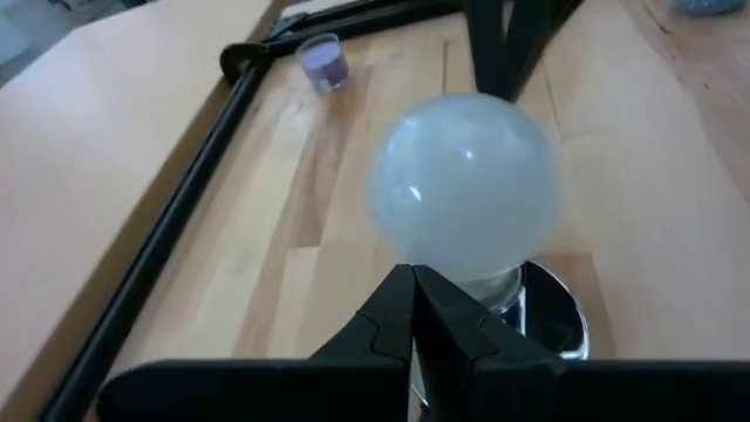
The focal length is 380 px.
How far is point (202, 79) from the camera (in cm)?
55.2
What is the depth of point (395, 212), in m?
0.12
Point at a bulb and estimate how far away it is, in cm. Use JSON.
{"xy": [462, 181], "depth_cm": 11.0}
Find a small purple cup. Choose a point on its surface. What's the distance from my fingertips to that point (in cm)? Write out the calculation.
Where the fingertips would meet: pixel (413, 281), depth ≈ 11.0 cm
Small purple cup: pixel (321, 59), depth ≈ 41.4 cm
Ahead = object depth - fingertip depth = 41.4 - 11.0 = 30.4 cm
Right of the fingertips ≈ -7.2 cm
Down from the fingertips ≈ -18.9 cm
Distance = √(ahead² + right² + down²) = √(30.4² + (-7.2)² + (-18.9)²) = 36.5 cm
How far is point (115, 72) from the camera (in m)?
0.71
